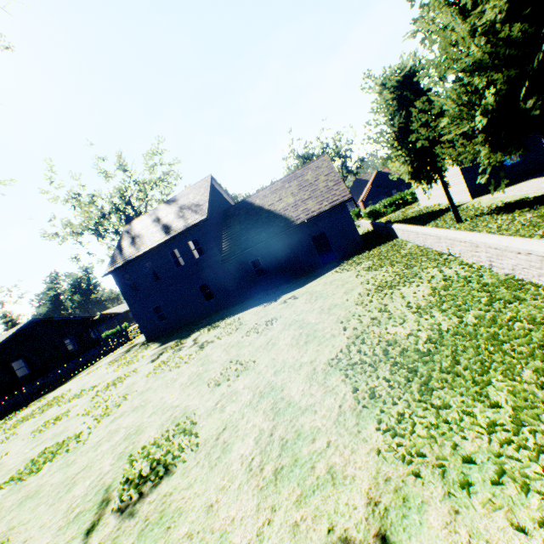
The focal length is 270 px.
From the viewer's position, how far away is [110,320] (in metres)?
35.6

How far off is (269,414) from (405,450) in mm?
2591

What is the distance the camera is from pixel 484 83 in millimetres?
6379

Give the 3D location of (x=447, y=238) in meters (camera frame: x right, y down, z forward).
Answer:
(5.42, -1.04, 8.40)

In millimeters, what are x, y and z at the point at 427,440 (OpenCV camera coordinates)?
(1781, 1937, 3123)

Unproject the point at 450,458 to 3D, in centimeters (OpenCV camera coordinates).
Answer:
(185, 193, 282)

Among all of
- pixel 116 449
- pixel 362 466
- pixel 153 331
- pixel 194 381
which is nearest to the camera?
pixel 362 466

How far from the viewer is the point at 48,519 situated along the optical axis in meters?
5.07

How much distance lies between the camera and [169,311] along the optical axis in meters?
23.3

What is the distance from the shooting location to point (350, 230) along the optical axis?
18812mm

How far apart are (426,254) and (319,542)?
9.67 meters

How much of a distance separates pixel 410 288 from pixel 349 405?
4.70 metres

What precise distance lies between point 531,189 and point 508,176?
4.94m

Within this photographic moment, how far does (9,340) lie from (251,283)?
23826 millimetres

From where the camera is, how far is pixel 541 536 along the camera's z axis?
77.3 inches

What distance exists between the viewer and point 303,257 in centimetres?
1989

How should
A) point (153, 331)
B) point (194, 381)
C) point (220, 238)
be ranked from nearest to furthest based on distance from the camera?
point (194, 381)
point (220, 238)
point (153, 331)

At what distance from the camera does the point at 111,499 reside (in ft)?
15.7

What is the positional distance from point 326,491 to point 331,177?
802 inches

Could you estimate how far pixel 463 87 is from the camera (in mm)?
6949

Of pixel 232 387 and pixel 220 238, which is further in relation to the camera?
pixel 220 238

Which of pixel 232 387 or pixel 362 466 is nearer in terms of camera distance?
pixel 362 466

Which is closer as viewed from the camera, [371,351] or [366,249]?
[371,351]
